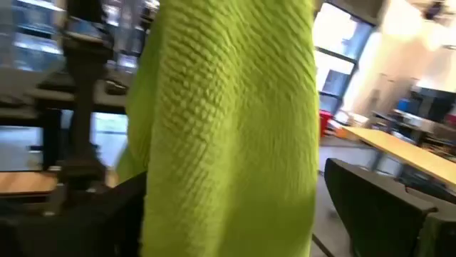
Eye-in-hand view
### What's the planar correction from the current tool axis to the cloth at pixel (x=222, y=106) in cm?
1.3 cm to the left and 3.7 cm up

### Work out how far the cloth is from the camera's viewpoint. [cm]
7.0 cm

